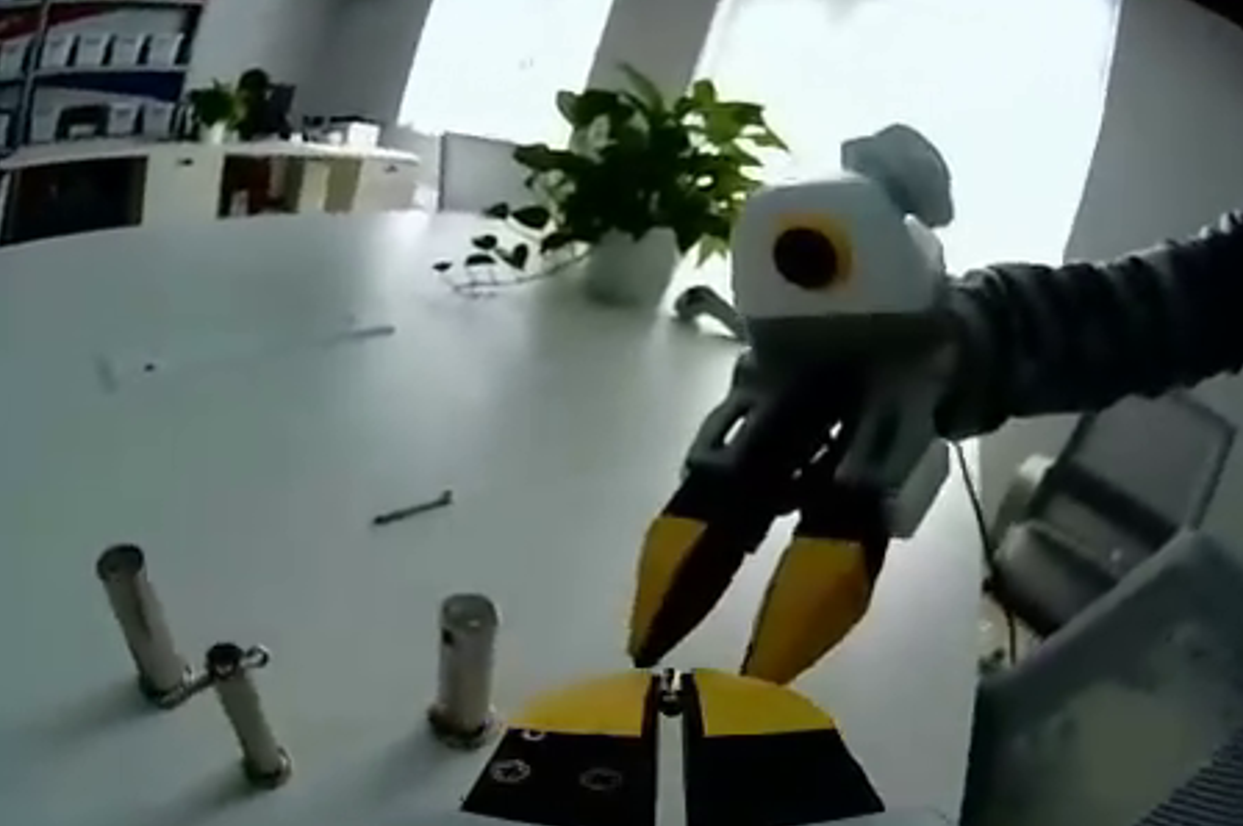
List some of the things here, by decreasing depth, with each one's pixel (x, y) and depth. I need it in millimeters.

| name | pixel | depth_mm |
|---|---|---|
| white cabinet | [356, 184] | 2876 |
| green potted plant | [217, 106] | 2128 |
| gray mesh chair | [475, 173] | 1644 |
| gray mesh chair | [1133, 475] | 1204 |
| green potted plant | [645, 178] | 790 |
| metal cylinder | [461, 716] | 189 |
| metal cylinder | [228, 666] | 122 |

